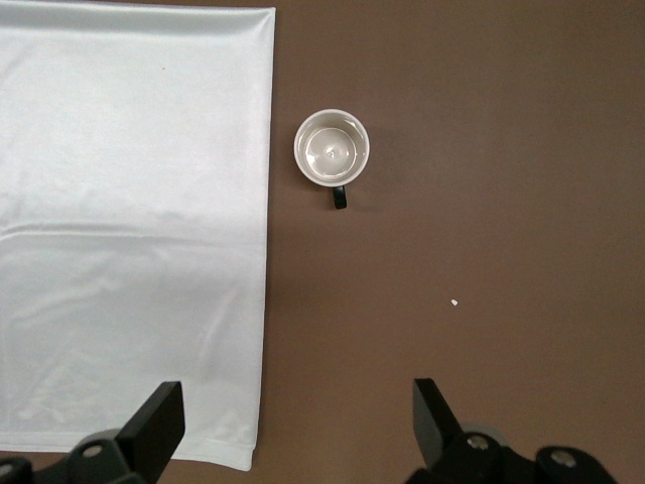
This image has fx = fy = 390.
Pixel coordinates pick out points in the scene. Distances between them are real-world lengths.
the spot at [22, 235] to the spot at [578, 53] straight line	86.1cm
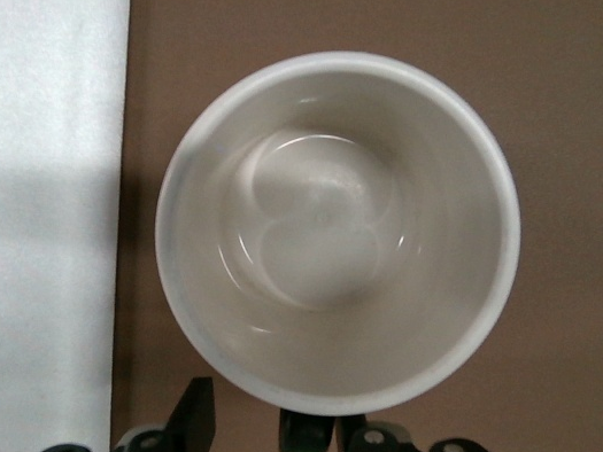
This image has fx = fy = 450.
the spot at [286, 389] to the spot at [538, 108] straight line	16.6cm
